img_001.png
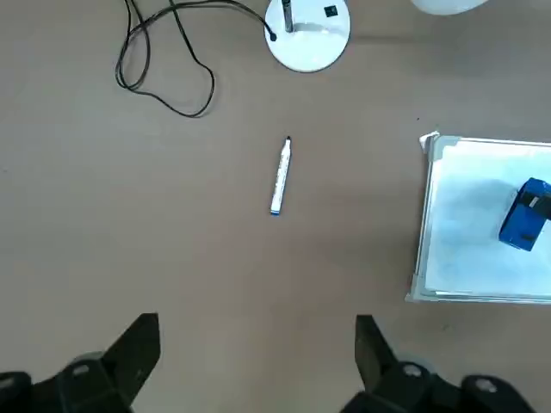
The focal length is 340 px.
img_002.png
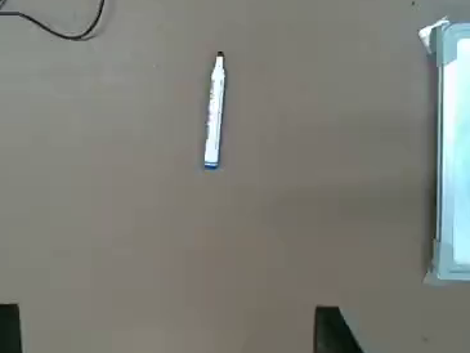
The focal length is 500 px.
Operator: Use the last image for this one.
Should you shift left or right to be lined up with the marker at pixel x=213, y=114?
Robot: Relative to my fingers, the marker at pixel x=213, y=114 is on my right.
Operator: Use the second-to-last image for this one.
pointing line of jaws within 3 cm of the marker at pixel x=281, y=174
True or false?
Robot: False.
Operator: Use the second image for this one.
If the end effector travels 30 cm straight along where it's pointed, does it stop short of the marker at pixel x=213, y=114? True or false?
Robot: True.
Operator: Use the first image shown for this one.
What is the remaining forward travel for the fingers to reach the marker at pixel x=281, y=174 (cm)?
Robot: The along-axis distance from the fingertips to the marker at pixel x=281, y=174 works out to 42.8 cm.
